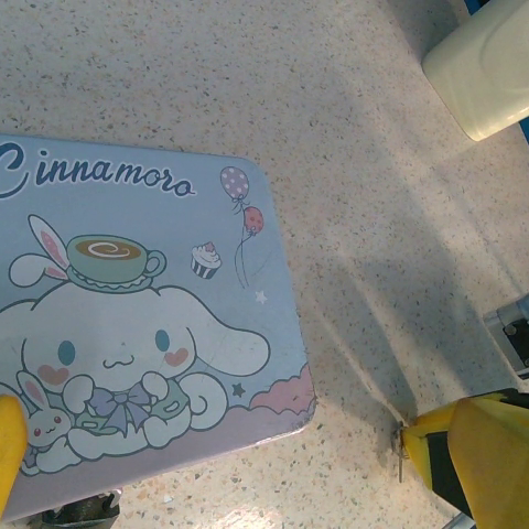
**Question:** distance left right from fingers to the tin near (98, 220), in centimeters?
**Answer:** Left: 5.3 cm.

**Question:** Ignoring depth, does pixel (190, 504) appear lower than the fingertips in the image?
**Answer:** Yes.

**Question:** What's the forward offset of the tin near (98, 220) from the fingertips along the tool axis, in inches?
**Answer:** Approx. 3.4 in.

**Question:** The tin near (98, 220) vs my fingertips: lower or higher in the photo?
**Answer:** Higher.

